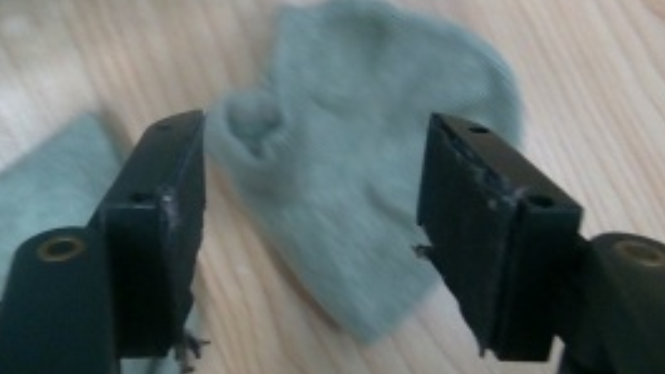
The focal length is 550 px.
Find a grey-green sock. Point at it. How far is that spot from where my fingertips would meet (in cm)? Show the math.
Where the fingertips would meet: pixel (302, 174), depth ≈ 11.2 cm
Grey-green sock: pixel (370, 171), depth ≈ 14.5 cm
Ahead = object depth − fingertip depth = 14.5 − 11.2 = 3.3 cm
Right of the fingertips ≈ 2.1 cm
Down from the fingertips ≈ 0.2 cm
Total distance = √(ahead² + right² + down²) = √(3.3² + 2.1² + 0.2²) = 3.9 cm
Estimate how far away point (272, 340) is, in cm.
15.5
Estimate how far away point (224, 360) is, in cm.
15.3
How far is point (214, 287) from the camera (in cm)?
15.4
